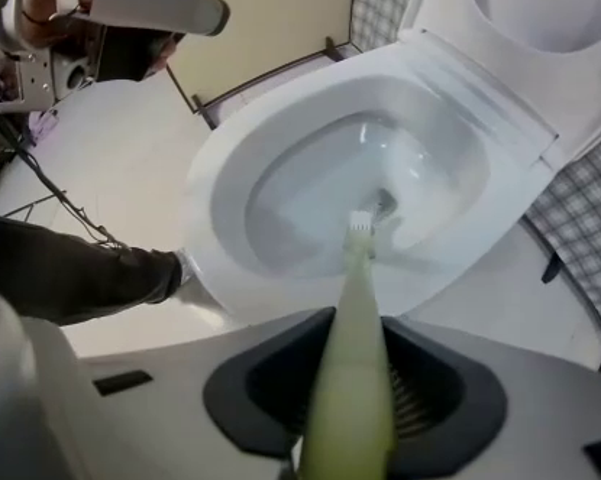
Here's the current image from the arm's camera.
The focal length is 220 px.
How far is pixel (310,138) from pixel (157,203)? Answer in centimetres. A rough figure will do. 69 cm
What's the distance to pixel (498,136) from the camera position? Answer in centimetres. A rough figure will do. 20 cm
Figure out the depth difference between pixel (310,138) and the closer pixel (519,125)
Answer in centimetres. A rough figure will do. 20 cm
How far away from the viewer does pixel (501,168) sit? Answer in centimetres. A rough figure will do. 20 cm
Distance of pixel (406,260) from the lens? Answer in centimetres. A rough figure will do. 20 cm
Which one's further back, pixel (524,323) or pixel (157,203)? pixel (157,203)
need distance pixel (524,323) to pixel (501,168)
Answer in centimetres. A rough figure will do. 65 cm
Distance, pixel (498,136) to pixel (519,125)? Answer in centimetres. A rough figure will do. 4 cm
